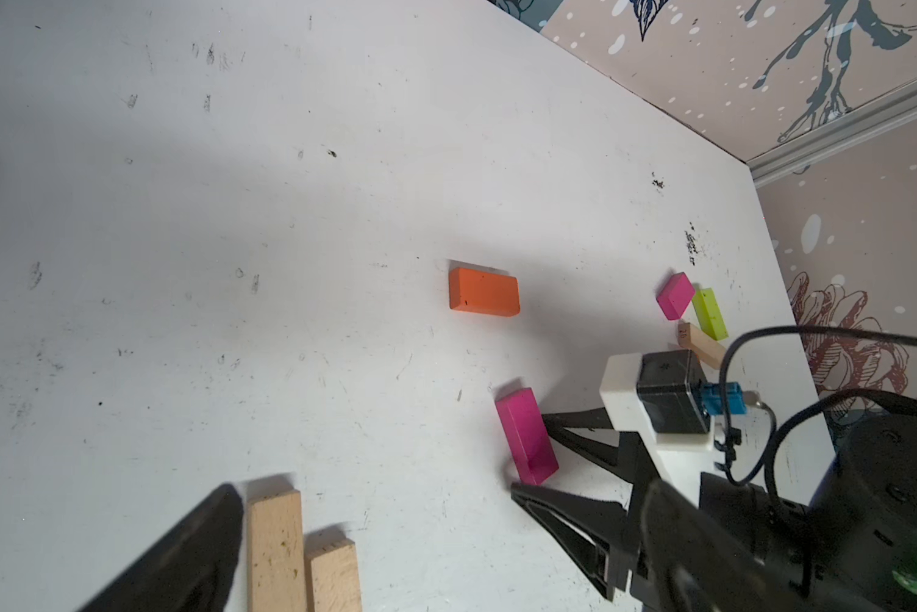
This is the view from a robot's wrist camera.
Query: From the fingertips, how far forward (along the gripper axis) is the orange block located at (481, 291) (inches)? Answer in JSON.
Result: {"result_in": 8.5}
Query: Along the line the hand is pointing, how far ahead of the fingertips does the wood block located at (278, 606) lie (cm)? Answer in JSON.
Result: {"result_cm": 4.6}
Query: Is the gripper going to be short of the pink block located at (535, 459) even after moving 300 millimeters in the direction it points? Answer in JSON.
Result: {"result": false}
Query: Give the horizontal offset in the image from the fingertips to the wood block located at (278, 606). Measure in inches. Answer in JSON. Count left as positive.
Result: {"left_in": 3.1}
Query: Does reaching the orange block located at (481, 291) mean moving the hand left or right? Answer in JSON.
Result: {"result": "right"}
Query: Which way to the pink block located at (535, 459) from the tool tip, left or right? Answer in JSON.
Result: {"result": "right"}
